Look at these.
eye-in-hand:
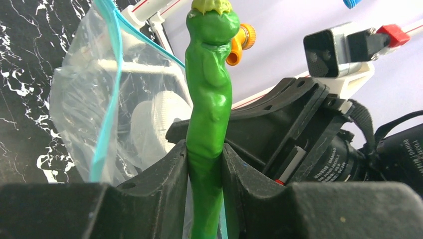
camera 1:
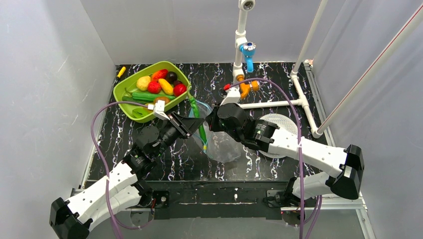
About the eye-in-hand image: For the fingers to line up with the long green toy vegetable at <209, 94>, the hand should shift 0.3 cm to the right.
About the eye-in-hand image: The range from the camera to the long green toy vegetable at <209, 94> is 10.9 cm.
